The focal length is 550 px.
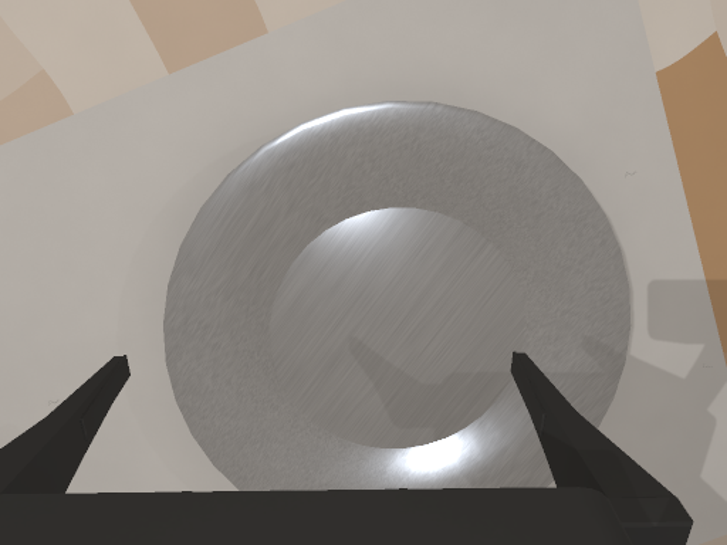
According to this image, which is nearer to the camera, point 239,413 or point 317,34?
point 317,34

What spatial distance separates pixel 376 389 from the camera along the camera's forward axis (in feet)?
0.916

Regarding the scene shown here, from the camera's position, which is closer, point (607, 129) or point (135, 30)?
point (135, 30)

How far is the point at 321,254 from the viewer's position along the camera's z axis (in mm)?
261

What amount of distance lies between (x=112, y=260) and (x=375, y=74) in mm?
150

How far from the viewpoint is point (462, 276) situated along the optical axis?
10.51 inches

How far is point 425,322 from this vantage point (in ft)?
0.892

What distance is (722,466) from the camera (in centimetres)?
30.6

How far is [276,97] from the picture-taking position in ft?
0.809

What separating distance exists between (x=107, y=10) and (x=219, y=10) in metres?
0.047

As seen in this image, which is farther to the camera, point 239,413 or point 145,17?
point 239,413

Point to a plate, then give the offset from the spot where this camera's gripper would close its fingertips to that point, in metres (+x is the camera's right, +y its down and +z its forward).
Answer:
(392, 304), offset (0.026, -0.009, 0.118)

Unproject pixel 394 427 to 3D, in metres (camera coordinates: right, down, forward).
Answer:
(0.016, 0.080, 0.285)

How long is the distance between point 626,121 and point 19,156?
0.278 meters

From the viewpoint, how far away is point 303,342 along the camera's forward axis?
0.271 metres

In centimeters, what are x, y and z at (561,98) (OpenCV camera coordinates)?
(9.1, -8.0, 25.3)

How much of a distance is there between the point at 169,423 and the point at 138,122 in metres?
0.149

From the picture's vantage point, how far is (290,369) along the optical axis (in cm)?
27.4
